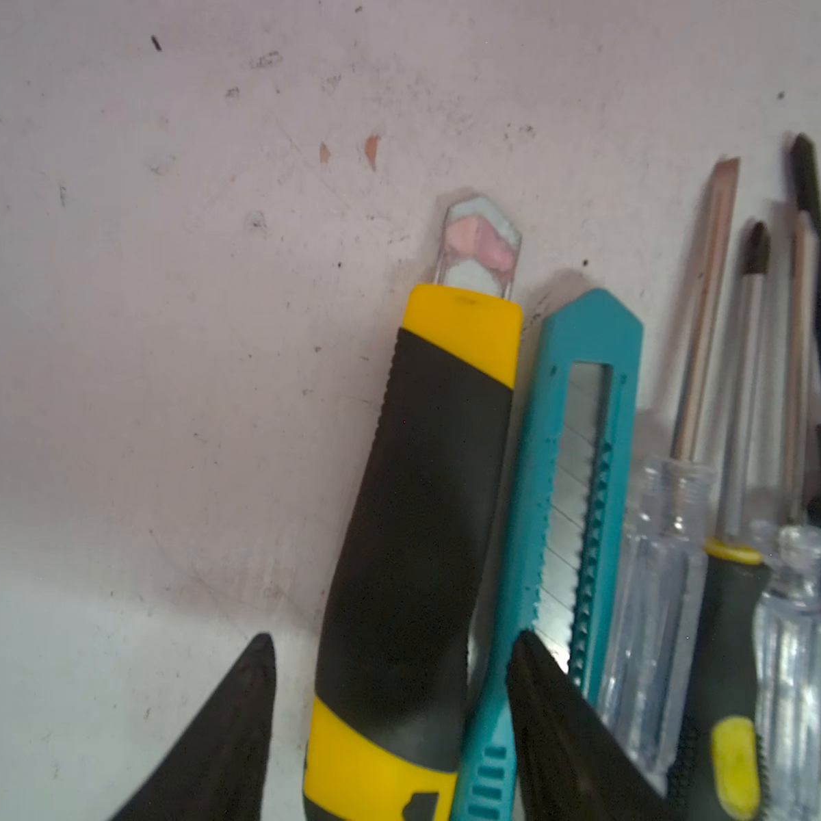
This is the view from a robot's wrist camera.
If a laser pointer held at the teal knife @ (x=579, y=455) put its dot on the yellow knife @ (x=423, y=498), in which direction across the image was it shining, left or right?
left
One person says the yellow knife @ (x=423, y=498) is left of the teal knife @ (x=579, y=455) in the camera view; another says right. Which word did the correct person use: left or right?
left
